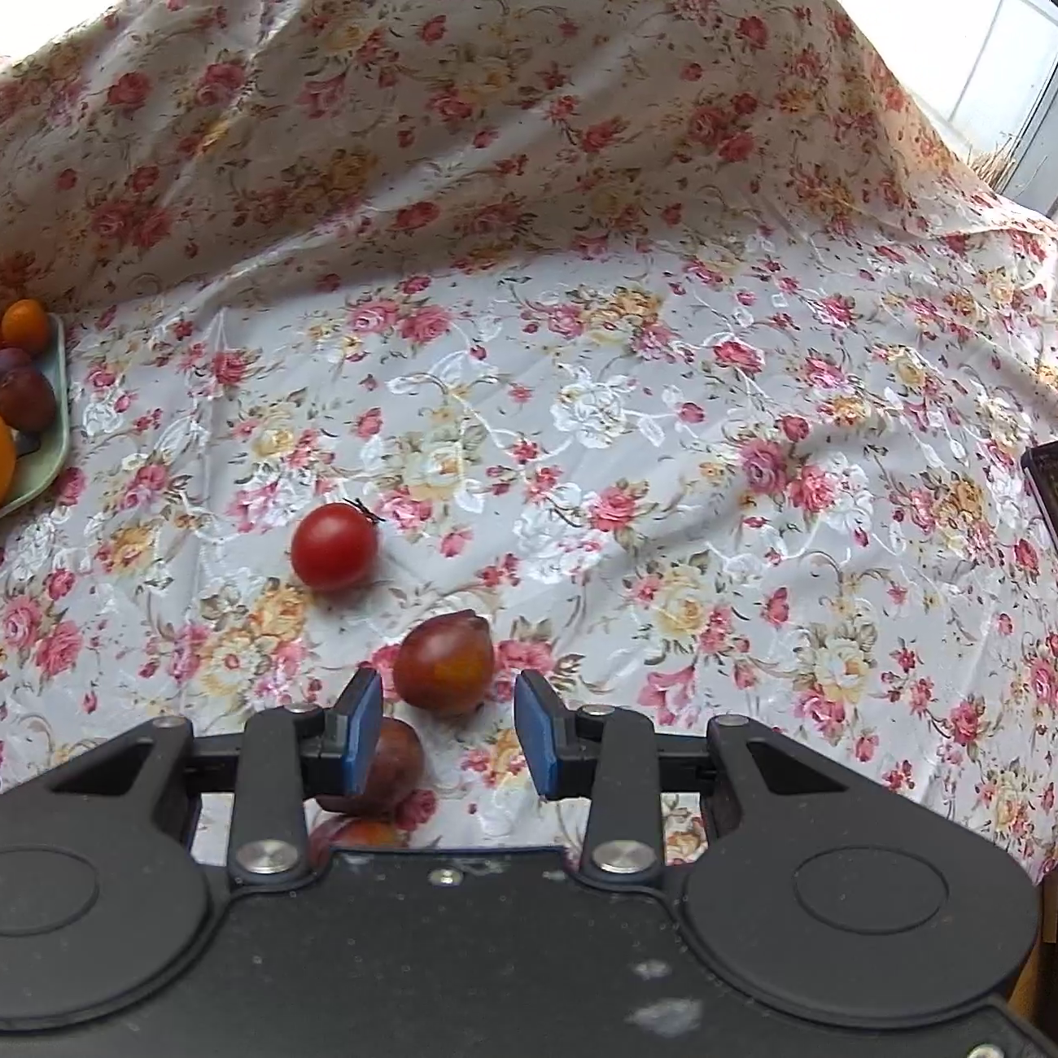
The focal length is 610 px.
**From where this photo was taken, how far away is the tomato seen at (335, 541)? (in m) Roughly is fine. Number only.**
0.22

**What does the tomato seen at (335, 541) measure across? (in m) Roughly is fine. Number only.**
0.03

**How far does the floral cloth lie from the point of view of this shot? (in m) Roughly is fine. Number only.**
0.28

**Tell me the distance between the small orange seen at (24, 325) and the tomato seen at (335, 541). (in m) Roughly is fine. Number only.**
0.25

